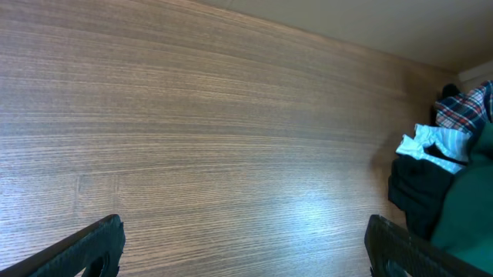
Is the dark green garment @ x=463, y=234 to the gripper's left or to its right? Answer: right
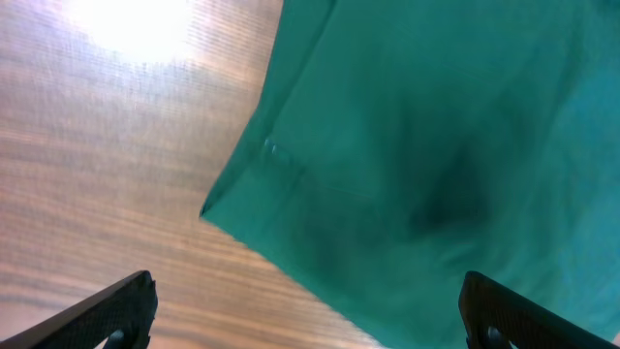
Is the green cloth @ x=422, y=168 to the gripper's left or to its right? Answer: right
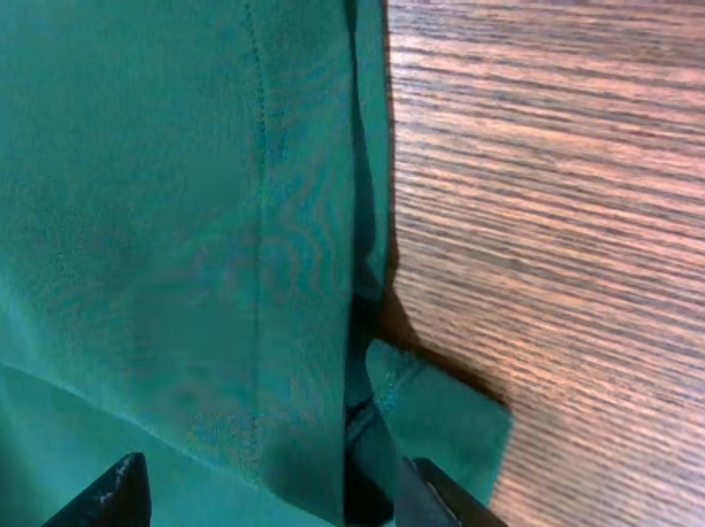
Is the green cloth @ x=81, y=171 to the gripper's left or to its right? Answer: left
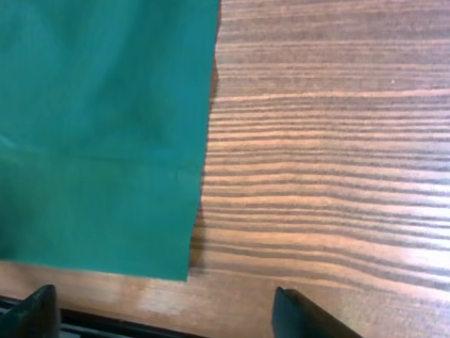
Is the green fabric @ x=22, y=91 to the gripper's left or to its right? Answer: left
